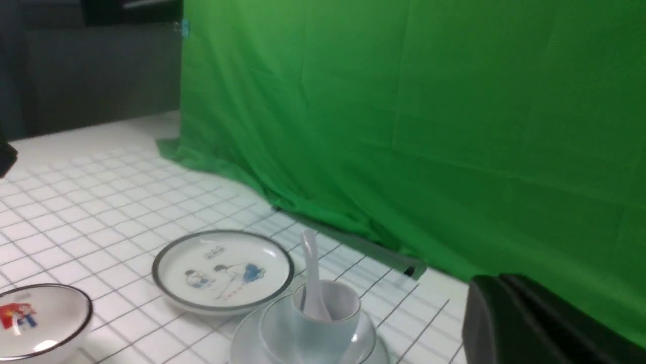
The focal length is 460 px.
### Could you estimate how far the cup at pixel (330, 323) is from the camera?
460 millimeters

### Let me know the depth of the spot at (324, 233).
779 millimeters

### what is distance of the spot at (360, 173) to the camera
777 millimeters

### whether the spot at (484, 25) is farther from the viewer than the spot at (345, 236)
nope

